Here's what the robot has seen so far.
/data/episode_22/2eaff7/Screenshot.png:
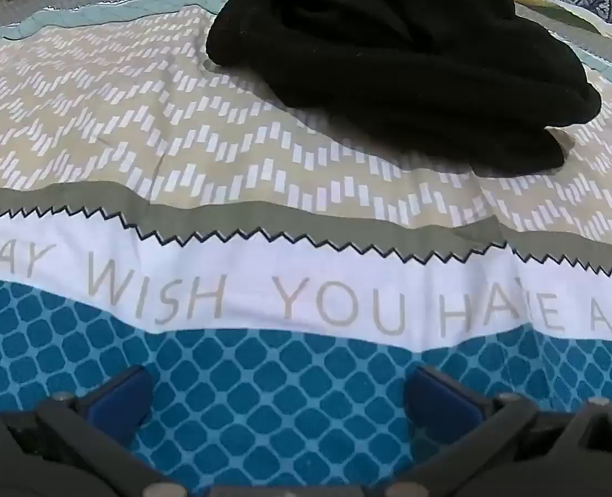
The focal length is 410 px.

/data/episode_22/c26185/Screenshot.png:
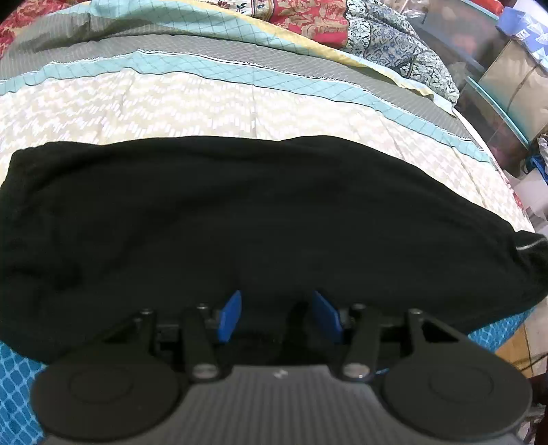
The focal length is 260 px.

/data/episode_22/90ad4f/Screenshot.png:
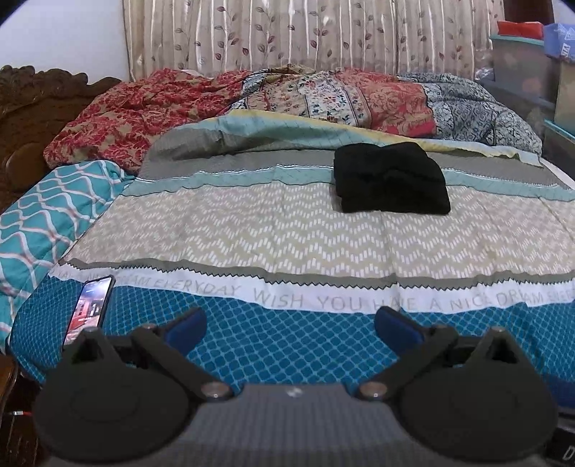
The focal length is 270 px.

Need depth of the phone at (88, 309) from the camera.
The camera sees the phone at (88, 309) at a depth of 317 mm.
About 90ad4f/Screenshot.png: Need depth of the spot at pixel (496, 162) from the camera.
The distance between the lens and the spot at pixel (496, 162) is 595 mm.
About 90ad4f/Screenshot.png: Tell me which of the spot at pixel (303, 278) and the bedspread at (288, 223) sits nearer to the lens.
Measured from the camera, the closer of the spot at pixel (303, 278) and the bedspread at (288, 223) is the spot at pixel (303, 278).
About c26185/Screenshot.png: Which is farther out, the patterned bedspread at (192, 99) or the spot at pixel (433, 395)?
For the patterned bedspread at (192, 99) versus the spot at pixel (433, 395), the deeper object is the patterned bedspread at (192, 99).
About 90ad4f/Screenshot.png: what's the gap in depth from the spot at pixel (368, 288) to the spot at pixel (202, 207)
Seen from the camera, the spot at pixel (202, 207) lies further off than the spot at pixel (368, 288) by about 178 mm.
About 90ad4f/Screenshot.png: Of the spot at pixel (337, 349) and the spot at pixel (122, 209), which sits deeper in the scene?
Of the spot at pixel (337, 349) and the spot at pixel (122, 209), the camera is farther from the spot at pixel (122, 209).
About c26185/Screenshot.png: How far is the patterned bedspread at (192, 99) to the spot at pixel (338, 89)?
In the real scene, the patterned bedspread at (192, 99) and the spot at pixel (338, 89) are separated by 268 mm, point to point.
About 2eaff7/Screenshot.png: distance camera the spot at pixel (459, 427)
The image puts the spot at pixel (459, 427) at a depth of 99 mm.
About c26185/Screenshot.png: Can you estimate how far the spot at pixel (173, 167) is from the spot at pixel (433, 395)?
The distance separating the spot at pixel (433, 395) and the spot at pixel (173, 167) is roughly 218 mm.
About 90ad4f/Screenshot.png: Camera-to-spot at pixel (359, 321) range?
Along the camera's viewing axis, the spot at pixel (359, 321) is 286 mm out.
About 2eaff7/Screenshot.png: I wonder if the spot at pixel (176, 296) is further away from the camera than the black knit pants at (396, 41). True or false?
False
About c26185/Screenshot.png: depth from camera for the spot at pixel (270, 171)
The z-distance from the camera to the spot at pixel (270, 171) is 227 mm.
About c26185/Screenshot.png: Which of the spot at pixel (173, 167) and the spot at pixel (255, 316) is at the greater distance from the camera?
Of the spot at pixel (173, 167) and the spot at pixel (255, 316), the more remote from the camera is the spot at pixel (173, 167).
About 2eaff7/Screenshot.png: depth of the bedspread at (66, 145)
Seen from the camera, the bedspread at (66, 145) lies at a depth of 194 mm.
